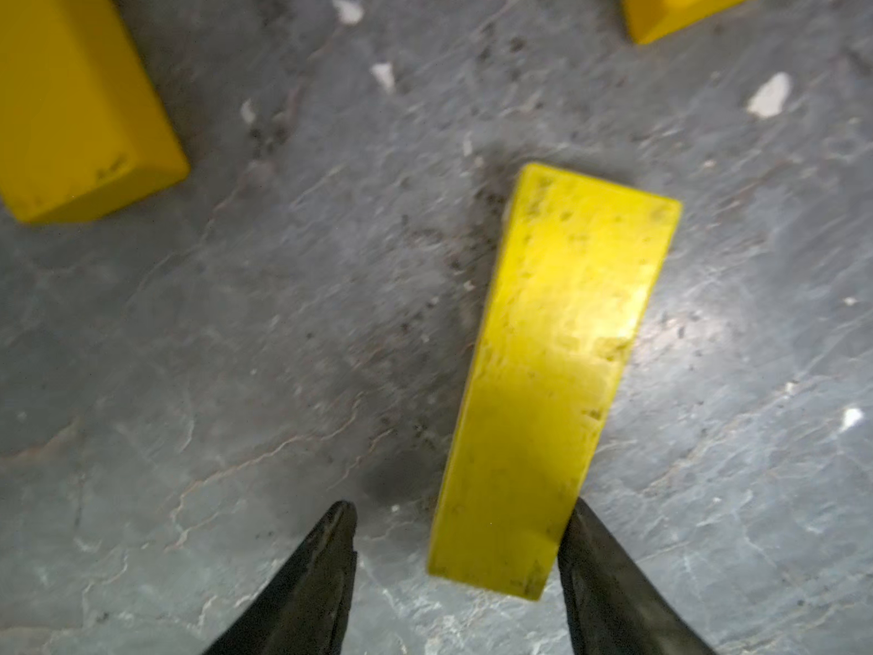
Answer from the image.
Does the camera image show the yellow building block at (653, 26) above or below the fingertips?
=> above
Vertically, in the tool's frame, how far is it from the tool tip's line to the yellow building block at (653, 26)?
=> 10 centimeters up
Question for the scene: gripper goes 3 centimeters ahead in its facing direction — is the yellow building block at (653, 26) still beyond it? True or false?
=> false
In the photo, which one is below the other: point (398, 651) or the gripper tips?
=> point (398, 651)
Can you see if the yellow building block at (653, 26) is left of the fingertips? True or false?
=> false
